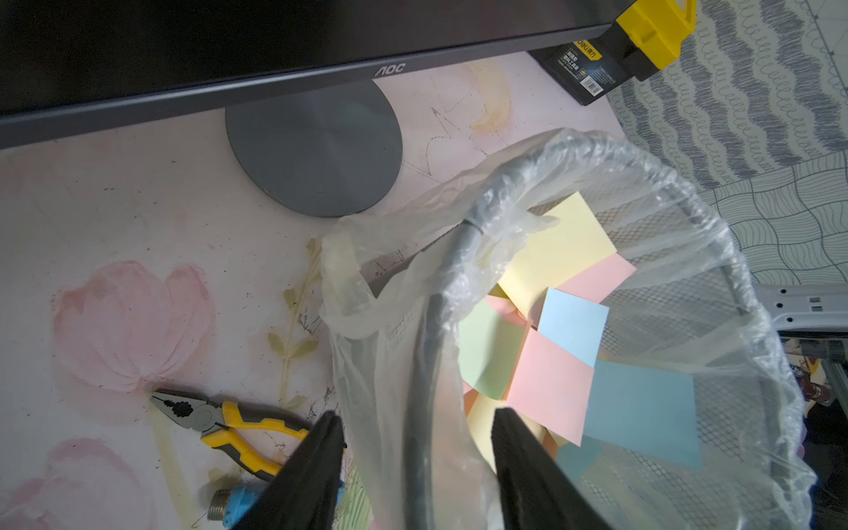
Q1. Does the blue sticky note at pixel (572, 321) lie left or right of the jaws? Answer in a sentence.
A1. From the hand's current position, the blue sticky note at pixel (572, 321) is to the right.

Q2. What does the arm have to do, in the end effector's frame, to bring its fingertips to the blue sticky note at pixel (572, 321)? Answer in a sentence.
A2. The TCP reaches the blue sticky note at pixel (572, 321) after a tool-frame translation of 10.6 cm to the right, 4.0 cm down and 10.2 cm forward.

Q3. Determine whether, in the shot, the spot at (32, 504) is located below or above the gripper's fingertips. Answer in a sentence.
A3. In the shot, the spot at (32, 504) is below the gripper's fingertips.

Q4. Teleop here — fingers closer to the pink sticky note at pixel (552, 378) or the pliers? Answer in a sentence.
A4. Relative to the fingertips, the closer of the pink sticky note at pixel (552, 378) and the pliers is the pink sticky note.

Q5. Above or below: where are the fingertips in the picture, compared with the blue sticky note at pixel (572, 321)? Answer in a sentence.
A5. In the picture, the fingertips are below the blue sticky note at pixel (572, 321).

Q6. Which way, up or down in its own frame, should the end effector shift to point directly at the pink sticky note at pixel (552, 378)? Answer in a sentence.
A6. In the tool frame, pointing straight at the pink sticky note at pixel (552, 378) requires the gripper to move down.

